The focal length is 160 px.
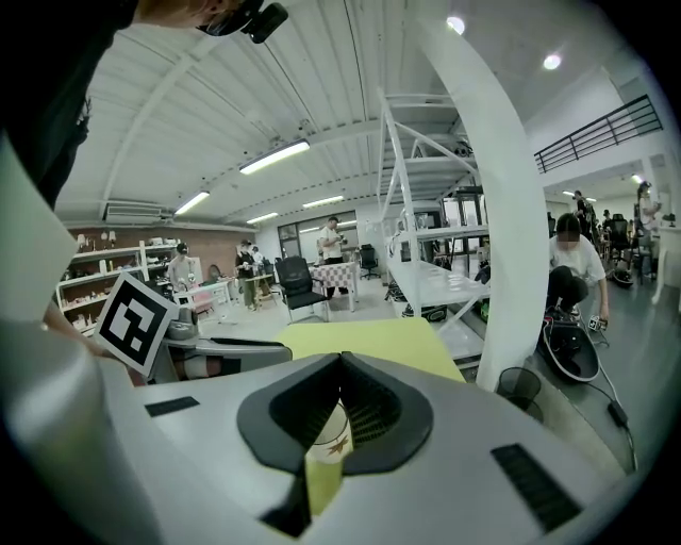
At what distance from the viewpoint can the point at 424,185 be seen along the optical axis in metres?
1.141

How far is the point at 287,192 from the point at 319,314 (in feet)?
11.441

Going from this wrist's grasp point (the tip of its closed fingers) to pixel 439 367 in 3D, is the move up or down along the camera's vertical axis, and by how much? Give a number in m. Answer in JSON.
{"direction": "down", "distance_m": 0.187}

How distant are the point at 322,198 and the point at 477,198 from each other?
5659mm

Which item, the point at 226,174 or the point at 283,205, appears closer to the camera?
the point at 226,174

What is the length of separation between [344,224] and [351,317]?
350.0cm

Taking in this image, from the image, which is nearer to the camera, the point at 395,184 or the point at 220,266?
the point at 395,184

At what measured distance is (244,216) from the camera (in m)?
4.446

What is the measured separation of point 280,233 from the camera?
4665mm

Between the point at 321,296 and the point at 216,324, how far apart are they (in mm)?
2320

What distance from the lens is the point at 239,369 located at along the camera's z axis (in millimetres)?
129

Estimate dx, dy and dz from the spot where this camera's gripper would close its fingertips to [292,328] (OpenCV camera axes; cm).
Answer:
(-22.6, 20.2, 60.4)

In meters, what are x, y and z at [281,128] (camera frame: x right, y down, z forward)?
(-0.862, -2.068, 1.747)

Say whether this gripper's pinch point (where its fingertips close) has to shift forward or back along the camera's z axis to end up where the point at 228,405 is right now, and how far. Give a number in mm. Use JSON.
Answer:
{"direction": "back", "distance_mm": 59}

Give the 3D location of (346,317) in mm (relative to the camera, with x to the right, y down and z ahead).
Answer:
(61, 639, 2280)

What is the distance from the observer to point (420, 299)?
89.9cm

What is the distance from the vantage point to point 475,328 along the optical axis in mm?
1040

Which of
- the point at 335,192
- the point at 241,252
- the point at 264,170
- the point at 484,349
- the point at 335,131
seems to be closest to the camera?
the point at 484,349

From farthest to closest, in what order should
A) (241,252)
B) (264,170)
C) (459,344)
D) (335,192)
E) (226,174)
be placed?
(335,192) > (241,252) > (264,170) > (226,174) > (459,344)

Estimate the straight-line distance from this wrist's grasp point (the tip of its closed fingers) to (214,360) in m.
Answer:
0.114

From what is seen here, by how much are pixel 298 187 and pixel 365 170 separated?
5.901 ft

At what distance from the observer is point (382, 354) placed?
0.451m

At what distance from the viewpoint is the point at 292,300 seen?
197.3cm

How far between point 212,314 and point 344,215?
180.07 inches

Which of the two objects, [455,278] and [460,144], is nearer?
[460,144]

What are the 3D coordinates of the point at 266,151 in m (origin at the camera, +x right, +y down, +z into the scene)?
(-1.258, -2.032, 2.159)

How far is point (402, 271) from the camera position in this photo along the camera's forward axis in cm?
193.2
